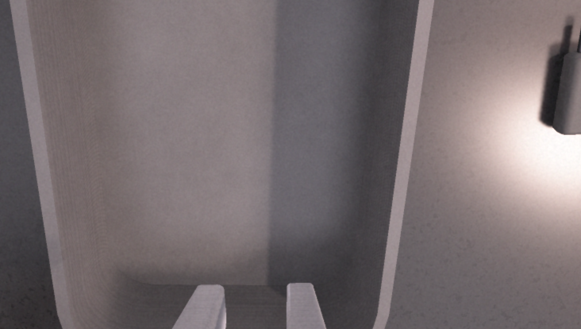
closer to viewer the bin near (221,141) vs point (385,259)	Point (385,259).
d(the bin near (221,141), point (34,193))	0.12m.
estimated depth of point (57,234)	0.22m.
